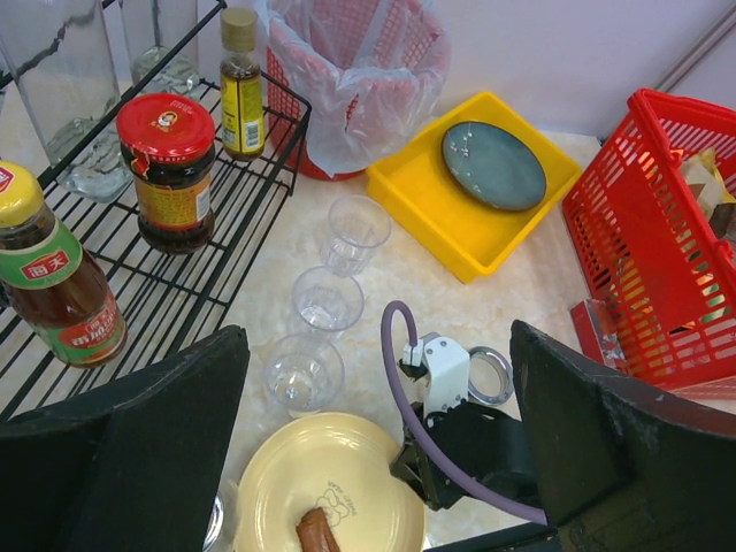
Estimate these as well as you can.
The physical width of the red lid at (162,127) comes out to 2.5 inches.
Measured from the camera, the closer of the yellow tray at (468,235) and the red lid at (162,127) is the red lid.
The depth of the dark teal plate at (491,163) is 33.1 inches.
